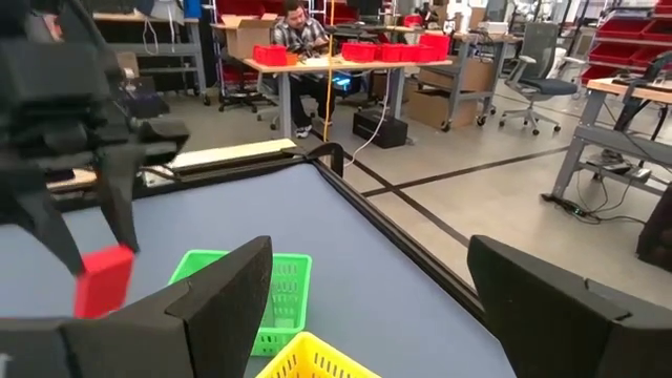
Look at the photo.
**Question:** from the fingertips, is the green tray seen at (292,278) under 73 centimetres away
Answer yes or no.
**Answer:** Yes

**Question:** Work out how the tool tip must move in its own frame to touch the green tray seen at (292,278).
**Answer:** 6.6 centimetres to the left, 19.0 centimetres down, 25.2 centimetres forward

